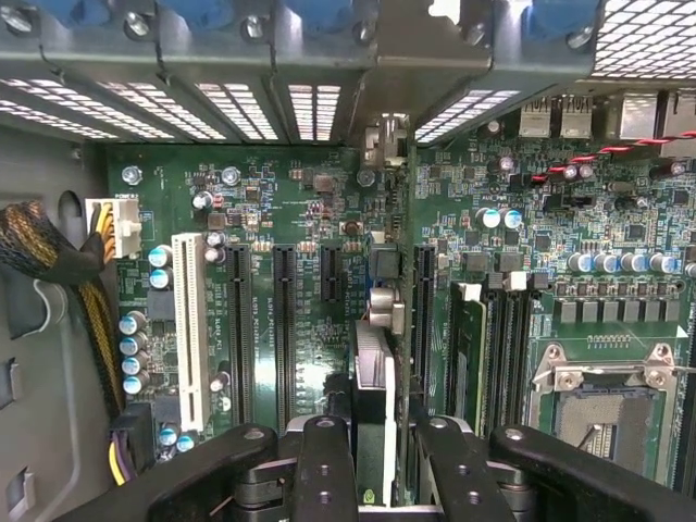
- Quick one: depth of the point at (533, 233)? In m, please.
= 0.198
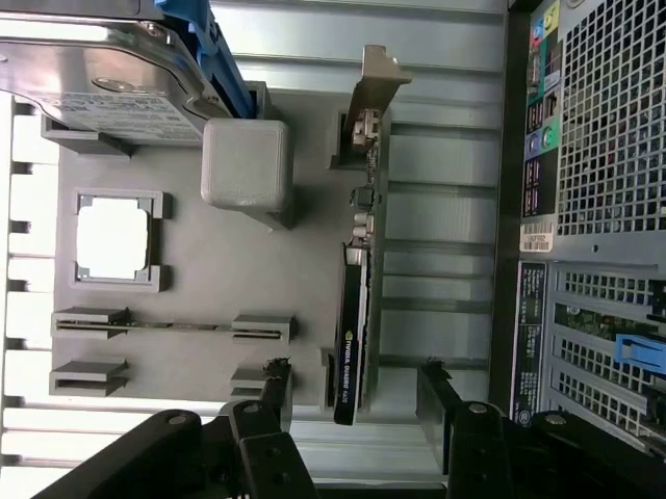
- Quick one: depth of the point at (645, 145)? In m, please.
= 0.167
